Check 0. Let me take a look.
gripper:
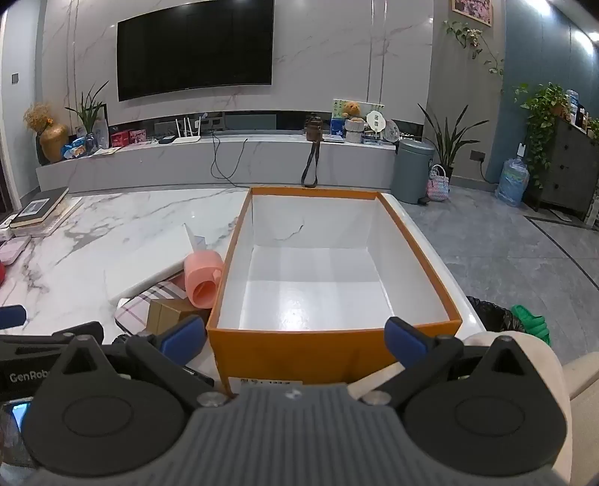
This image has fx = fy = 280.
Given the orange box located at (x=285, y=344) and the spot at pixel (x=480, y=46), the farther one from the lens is the spot at pixel (x=480, y=46).
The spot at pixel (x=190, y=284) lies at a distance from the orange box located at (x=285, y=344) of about 14.2cm.
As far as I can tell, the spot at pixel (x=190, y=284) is 29.2cm from the camera.
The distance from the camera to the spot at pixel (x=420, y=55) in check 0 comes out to 158.6cm.
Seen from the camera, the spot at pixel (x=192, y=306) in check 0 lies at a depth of 30.0cm.
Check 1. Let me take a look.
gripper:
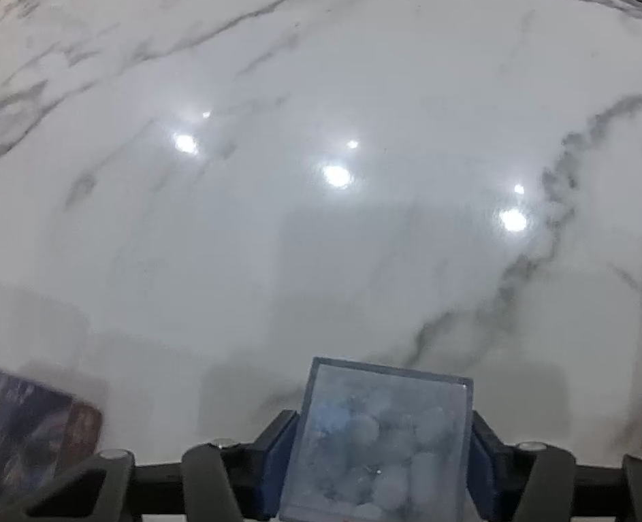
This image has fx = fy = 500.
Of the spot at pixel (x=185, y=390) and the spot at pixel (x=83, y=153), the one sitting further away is the spot at pixel (x=83, y=153).
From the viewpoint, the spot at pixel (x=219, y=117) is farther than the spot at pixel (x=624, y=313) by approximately 7.3cm.
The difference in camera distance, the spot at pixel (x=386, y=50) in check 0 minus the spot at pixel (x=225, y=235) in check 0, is 103.9cm.
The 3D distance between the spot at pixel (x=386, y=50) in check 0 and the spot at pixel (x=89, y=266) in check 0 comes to 216.7cm.
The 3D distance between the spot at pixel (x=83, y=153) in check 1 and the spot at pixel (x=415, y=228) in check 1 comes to 18.2cm.
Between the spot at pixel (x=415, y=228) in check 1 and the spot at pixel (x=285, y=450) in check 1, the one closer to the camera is the spot at pixel (x=285, y=450) in check 1.
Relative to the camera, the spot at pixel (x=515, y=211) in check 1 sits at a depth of 21.2cm.
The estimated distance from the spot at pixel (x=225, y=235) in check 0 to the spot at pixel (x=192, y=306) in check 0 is 26.4cm.
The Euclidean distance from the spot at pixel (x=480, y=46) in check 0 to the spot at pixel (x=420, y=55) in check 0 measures 63.3cm.
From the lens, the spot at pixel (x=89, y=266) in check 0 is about 43.6cm away.
